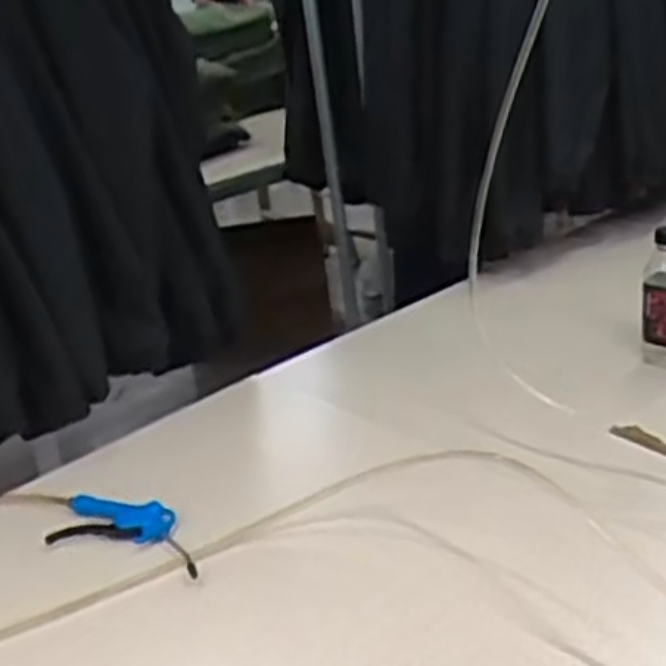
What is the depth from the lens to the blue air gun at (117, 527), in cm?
103.6
